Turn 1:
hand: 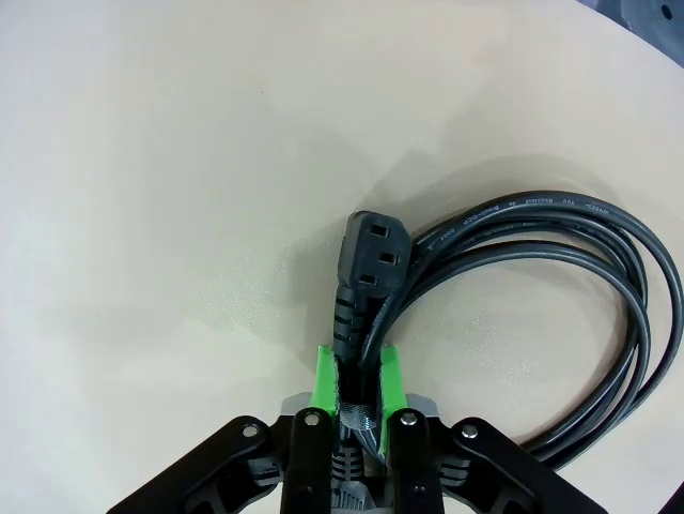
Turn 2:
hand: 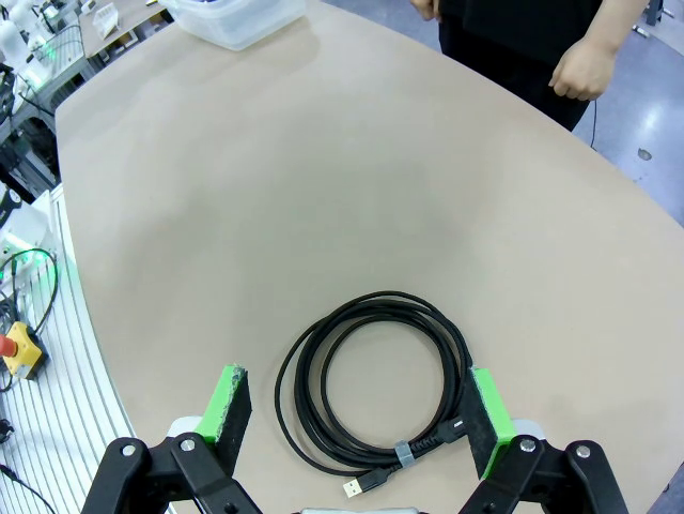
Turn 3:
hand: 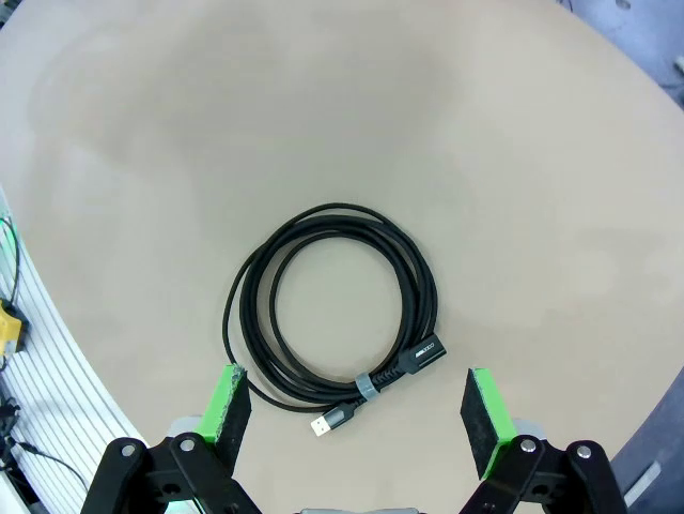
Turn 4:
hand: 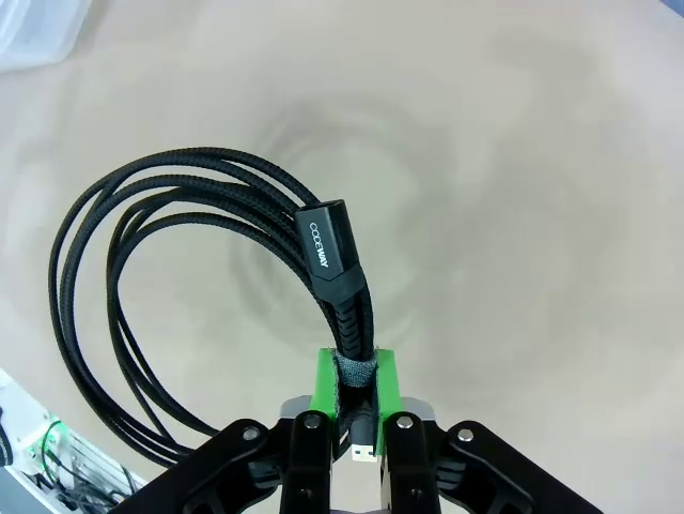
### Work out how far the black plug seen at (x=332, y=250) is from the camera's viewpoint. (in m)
0.118 m.

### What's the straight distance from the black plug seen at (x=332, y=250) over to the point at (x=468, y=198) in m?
0.152 m.

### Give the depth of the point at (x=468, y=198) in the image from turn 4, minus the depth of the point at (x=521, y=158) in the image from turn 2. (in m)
-0.158 m.

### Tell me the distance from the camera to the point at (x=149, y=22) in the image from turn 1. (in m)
0.122 m.

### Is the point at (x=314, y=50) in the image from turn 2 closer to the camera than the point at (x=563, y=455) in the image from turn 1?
No.

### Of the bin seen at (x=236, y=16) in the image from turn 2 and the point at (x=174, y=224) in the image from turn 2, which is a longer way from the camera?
The bin seen at (x=236, y=16) in the image from turn 2.

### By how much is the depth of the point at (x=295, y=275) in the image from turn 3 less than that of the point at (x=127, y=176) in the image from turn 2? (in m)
0.196 m.

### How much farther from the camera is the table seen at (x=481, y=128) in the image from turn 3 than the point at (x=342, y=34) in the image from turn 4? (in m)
0.051 m.

